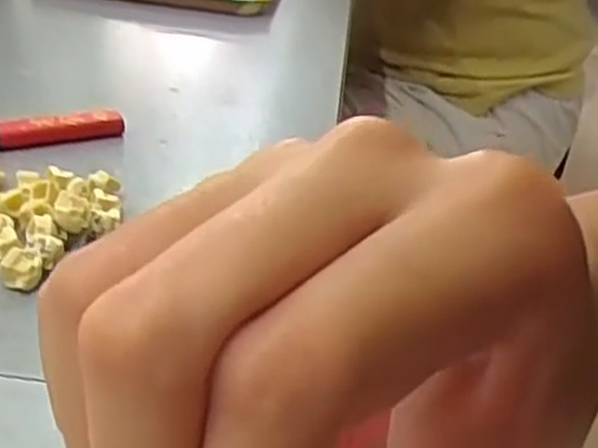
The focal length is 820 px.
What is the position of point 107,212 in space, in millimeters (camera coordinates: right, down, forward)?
(-85, -5, 365)

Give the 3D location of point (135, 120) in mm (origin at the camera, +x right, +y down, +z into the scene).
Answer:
(-94, -59, 474)

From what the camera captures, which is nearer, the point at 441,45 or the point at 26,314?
the point at 26,314

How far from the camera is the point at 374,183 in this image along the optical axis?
11.3 cm

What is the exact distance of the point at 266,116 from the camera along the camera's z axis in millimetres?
499

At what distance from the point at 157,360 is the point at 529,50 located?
37.00 inches

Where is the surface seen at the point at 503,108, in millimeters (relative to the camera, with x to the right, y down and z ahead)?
(231, -130, 946)

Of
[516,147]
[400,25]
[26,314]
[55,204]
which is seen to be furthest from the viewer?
[516,147]

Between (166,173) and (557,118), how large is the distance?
0.666 meters

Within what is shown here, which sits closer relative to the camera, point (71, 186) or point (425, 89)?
point (71, 186)

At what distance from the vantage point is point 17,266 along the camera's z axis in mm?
324

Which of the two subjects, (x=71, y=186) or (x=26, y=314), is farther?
(x=71, y=186)

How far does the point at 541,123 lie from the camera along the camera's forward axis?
0.979 metres

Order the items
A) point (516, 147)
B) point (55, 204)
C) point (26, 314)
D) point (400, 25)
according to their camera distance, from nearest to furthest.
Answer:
point (26, 314) < point (55, 204) < point (400, 25) < point (516, 147)

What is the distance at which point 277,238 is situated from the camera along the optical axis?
10.4 cm

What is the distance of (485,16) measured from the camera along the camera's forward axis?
0.895 metres

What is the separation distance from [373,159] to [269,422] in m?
0.042

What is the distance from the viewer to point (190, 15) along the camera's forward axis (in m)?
0.637

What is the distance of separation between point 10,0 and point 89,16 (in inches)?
2.72

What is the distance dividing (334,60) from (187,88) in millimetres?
178

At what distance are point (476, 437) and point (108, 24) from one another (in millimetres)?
565

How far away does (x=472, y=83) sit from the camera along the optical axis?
3.009 feet

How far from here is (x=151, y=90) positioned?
1.728ft
